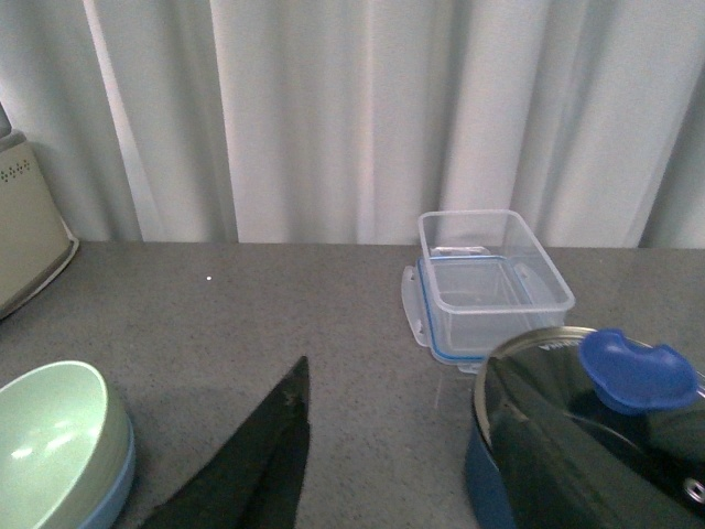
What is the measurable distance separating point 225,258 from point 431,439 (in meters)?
0.391

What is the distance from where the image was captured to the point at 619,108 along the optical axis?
0.526 meters

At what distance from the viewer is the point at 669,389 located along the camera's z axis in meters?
0.234

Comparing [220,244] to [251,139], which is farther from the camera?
[220,244]

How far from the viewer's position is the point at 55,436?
0.342m

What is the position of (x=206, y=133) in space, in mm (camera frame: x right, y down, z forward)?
(-204, -188, 607)

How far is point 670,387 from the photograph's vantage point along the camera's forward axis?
9.27 inches

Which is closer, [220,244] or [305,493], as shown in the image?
[305,493]

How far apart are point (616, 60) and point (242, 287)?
0.522 meters

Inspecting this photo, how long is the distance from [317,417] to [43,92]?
53.4cm

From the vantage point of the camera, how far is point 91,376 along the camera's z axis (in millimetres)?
307

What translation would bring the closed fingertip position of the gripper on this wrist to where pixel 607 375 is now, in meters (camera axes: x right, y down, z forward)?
(0.137, 0.038, 0.148)

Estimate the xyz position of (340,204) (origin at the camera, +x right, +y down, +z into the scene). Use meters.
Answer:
(-0.018, -0.095, 0.639)

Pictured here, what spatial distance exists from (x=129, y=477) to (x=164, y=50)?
1.551ft

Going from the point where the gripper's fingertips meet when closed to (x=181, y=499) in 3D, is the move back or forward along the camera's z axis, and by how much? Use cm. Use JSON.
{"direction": "back", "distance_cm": 3.9}

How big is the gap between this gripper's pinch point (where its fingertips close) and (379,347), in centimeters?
36.9

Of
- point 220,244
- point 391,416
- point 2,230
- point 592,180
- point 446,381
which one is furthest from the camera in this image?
point 220,244

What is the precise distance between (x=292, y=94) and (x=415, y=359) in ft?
1.179

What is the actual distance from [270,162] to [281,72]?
115 millimetres

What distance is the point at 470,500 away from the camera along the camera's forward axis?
310 millimetres

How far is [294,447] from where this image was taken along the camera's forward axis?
3.26 inches

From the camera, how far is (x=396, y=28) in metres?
0.487

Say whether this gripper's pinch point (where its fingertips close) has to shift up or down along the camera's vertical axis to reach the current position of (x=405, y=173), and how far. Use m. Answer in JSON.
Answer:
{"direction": "up", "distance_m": 0.150}

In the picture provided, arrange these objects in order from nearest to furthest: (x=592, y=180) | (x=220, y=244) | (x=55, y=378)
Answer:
(x=55, y=378)
(x=592, y=180)
(x=220, y=244)

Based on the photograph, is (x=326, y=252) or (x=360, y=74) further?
(x=326, y=252)

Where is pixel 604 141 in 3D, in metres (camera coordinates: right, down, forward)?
(0.318, -0.162, 0.550)

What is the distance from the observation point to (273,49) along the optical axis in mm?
516
